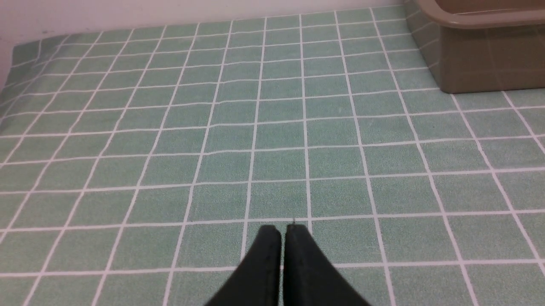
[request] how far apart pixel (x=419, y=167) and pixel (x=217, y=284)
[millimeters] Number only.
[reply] 181
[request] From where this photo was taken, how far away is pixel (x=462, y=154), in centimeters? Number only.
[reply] 31.7
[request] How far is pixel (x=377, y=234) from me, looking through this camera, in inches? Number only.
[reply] 10.5
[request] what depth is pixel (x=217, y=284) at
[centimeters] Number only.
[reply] 24.7
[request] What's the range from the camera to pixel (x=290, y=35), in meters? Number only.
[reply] 0.494
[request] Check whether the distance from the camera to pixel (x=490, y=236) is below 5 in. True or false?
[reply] false
